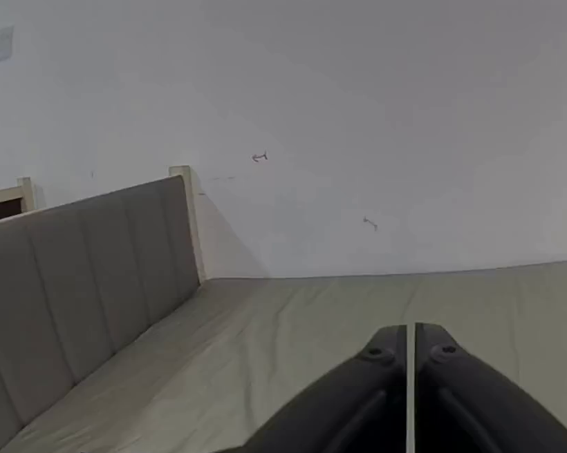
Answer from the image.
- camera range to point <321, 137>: 116 centimetres
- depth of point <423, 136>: 107 centimetres
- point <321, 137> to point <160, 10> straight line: 74 centimetres
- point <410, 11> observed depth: 98 centimetres
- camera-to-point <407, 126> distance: 107 centimetres
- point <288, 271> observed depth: 129 centimetres
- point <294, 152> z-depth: 119 centimetres
